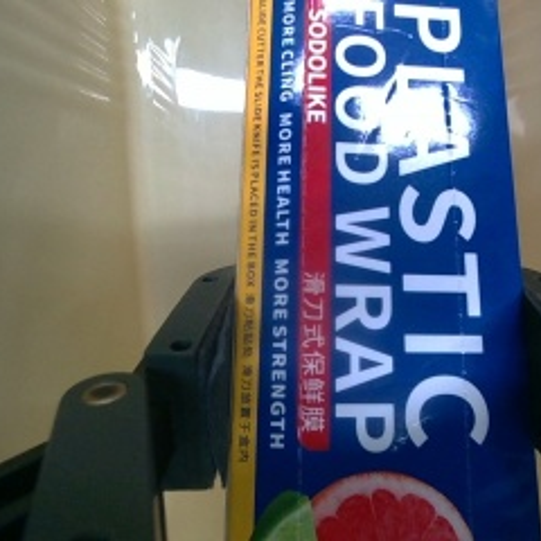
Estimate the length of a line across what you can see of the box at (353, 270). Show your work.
Actual size ≈ 4.7 cm
Edges: (264, 270), (519, 270)
Size in pixels = 519 - 264 = 255 px
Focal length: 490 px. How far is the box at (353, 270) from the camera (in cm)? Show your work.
Depth = focal length × actual size / size in pixels = 490 × 4.7 / 255 = 9.0 cm
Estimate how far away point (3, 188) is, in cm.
12.4
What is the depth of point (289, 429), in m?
0.083
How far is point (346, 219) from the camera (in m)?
0.090
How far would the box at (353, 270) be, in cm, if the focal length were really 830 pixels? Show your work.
Depth = focal length × actual size / size in pixels = 830 × 4.7 / 255 = 15.3 cm
